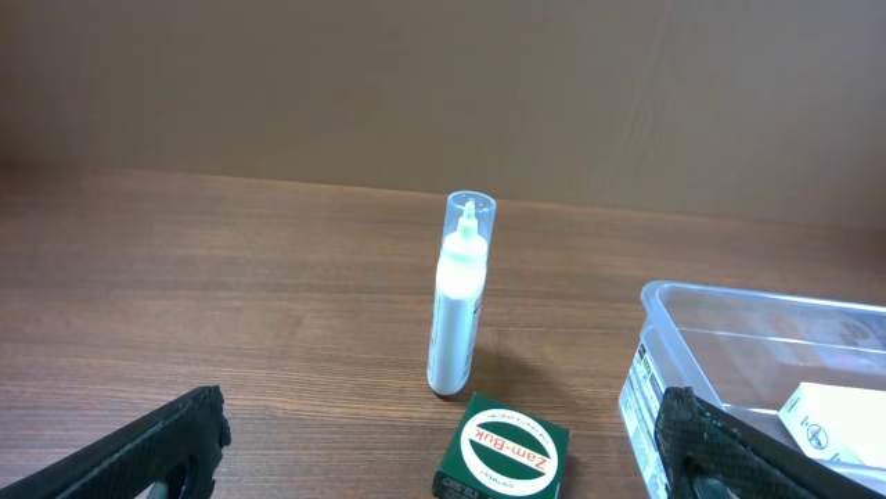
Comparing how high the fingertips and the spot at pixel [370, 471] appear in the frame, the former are higher.
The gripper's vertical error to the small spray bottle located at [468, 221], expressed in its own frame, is 1.2 inches down.
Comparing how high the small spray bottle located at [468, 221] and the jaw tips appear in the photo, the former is higher.
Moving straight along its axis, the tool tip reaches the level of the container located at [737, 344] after 7.0 inches.
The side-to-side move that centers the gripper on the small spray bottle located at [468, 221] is 0.6 inches to the right.
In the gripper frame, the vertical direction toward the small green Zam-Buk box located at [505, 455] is down.
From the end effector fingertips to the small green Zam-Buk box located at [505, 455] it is 7.2 inches.
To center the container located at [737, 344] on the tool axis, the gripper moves 8.0 inches to the right and 4.8 inches down.
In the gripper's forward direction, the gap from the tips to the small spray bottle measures 7.1 inches.
